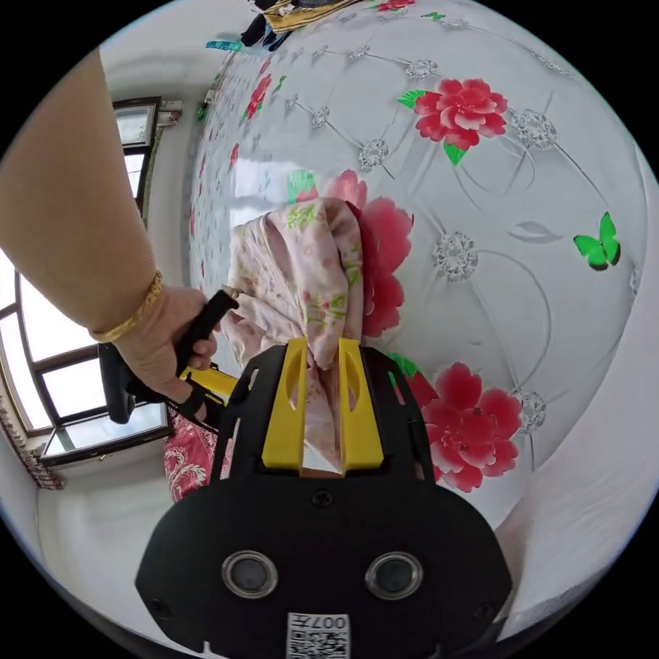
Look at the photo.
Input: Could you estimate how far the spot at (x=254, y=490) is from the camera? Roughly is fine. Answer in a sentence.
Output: Relative to the camera, the spot at (x=254, y=490) sits at a depth of 0.04 meters.
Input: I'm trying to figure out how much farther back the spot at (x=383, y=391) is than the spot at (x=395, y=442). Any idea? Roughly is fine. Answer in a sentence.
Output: The spot at (x=383, y=391) sits deeper in the scene than the spot at (x=395, y=442), by 0.02 meters.
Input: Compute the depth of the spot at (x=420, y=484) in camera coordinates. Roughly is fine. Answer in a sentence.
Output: The spot at (x=420, y=484) sits 0.05 meters from the camera.
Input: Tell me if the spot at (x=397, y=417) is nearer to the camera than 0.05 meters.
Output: No.
